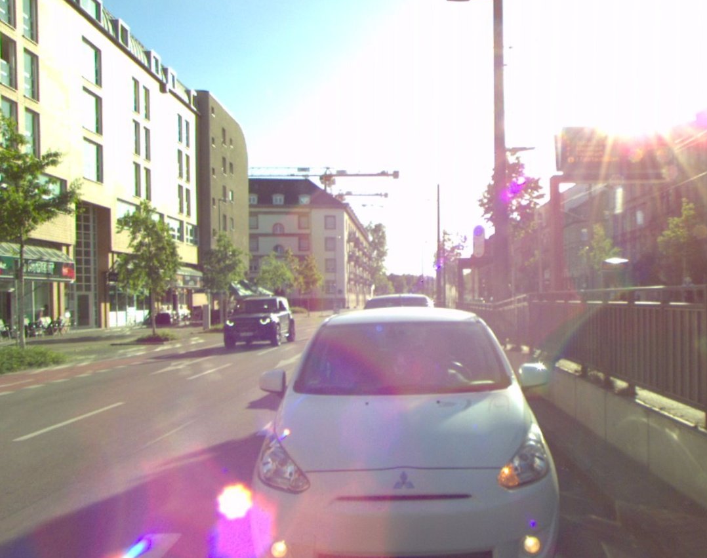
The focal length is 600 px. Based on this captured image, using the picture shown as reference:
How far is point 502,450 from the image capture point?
303 centimetres

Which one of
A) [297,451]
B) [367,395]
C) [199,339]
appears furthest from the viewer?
[199,339]

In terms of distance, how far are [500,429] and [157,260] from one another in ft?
87.6

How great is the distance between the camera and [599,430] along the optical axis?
217 inches

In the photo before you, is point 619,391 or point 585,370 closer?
point 619,391

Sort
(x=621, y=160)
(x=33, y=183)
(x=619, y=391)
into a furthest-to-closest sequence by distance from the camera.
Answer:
(x=33, y=183), (x=621, y=160), (x=619, y=391)

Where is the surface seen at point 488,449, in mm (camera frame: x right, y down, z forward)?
(724, 903, 3068)

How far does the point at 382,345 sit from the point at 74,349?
74.3ft

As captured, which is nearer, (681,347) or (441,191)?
(681,347)

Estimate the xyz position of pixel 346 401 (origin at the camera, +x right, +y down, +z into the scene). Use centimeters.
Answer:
(-3, 97, 467)

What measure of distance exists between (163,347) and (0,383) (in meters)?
11.2

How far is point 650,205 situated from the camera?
63871mm

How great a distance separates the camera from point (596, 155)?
8309 millimetres

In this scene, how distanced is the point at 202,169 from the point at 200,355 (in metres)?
34.9

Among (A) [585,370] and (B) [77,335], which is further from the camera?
(B) [77,335]

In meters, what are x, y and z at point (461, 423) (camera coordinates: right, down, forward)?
(0.63, 0.83, 3.33)

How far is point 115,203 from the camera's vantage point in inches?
1476

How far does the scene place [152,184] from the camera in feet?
141

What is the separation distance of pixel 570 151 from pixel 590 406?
4.08m

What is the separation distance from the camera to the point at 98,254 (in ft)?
121

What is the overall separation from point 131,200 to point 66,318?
9.04 m

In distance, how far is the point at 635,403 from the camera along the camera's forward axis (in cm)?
485

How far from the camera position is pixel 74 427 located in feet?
28.9
